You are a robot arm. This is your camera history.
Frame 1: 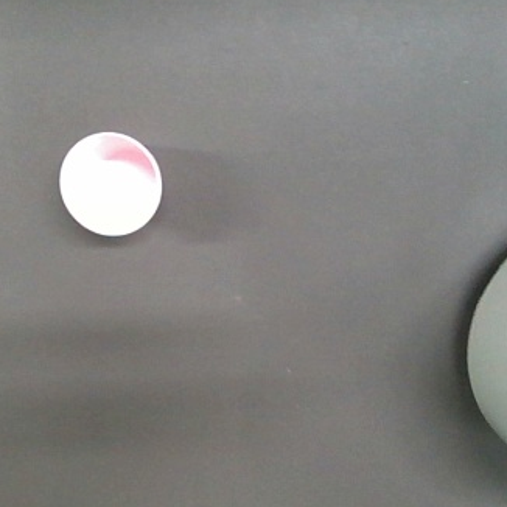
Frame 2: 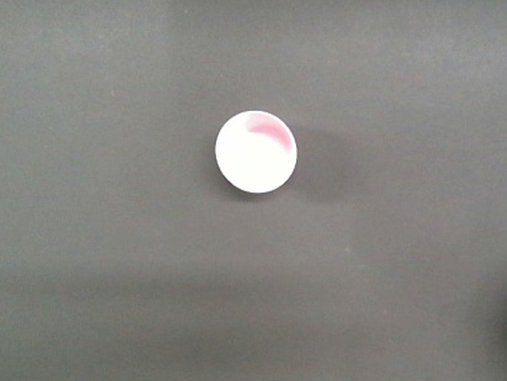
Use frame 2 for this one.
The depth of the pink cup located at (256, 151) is 560 mm.
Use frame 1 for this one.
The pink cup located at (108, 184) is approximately 85 mm in width.
